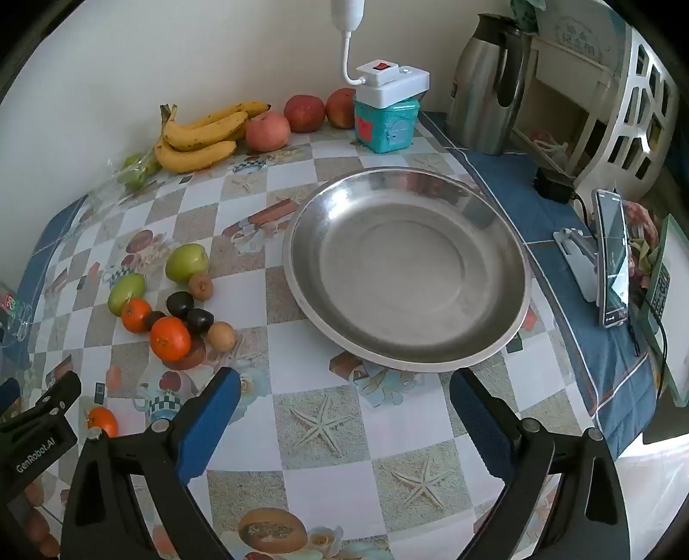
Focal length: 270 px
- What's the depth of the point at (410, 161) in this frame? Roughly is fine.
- around 0.34 metres
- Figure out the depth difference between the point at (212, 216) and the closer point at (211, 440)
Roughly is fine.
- around 0.21 metres
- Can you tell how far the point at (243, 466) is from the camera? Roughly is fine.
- around 0.16 metres
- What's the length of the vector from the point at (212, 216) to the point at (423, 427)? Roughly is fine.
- around 0.32 metres
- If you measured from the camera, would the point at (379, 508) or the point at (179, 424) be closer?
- the point at (179, 424)
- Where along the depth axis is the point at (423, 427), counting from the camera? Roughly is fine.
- around 0.17 metres
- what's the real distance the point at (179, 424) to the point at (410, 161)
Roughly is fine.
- around 0.39 metres
